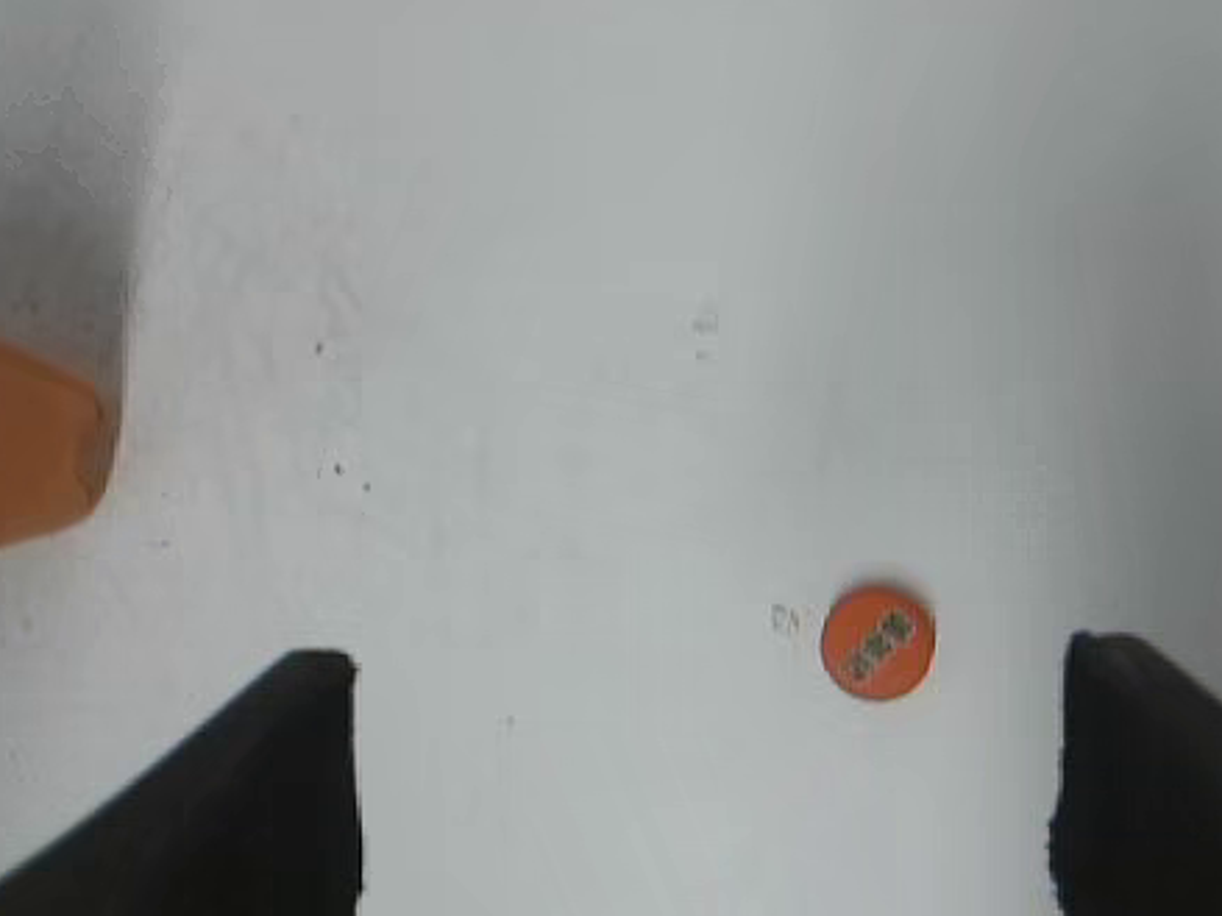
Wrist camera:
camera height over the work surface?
It's 361 mm up.
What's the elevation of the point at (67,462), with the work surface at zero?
It's 19 mm up.
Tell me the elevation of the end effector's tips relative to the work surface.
The drop is 240 mm.
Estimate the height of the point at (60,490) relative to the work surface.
It's 20 mm up.
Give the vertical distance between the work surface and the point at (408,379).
It's 0 mm up.
